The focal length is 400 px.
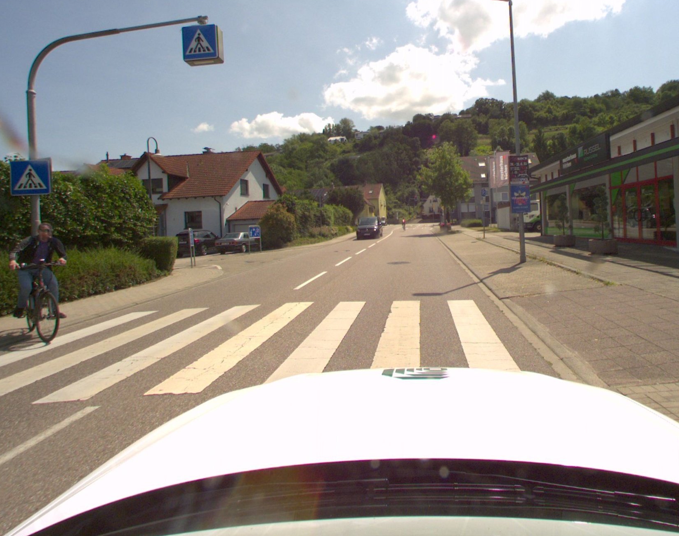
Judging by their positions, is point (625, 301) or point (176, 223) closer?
point (625, 301)

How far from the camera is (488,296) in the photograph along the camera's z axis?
295 inches

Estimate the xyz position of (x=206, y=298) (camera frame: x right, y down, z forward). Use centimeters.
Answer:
(-279, 58, 951)

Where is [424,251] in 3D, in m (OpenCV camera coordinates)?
(3.92, -0.71, 17.81)

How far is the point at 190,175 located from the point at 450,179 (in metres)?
21.8

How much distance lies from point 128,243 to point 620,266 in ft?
45.9

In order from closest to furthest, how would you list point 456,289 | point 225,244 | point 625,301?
point 625,301 < point 456,289 < point 225,244

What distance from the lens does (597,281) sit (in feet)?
24.6

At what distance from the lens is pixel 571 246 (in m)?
14.3

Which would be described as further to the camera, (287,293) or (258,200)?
(258,200)

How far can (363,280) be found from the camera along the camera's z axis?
10.1 m

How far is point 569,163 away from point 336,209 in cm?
3242

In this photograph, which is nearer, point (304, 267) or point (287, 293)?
point (287, 293)

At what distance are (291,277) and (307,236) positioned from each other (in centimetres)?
2150

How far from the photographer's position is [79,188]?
38.4ft

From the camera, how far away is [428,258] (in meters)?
15.0

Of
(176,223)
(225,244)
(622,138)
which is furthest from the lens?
(176,223)

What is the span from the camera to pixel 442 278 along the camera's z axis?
9941 mm

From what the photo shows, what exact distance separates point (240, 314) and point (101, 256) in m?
6.18

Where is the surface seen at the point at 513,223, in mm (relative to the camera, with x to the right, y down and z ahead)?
(15175, -3693, 32533)

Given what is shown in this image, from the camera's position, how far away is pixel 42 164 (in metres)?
9.73

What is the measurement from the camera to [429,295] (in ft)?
25.7

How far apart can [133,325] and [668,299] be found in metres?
8.41
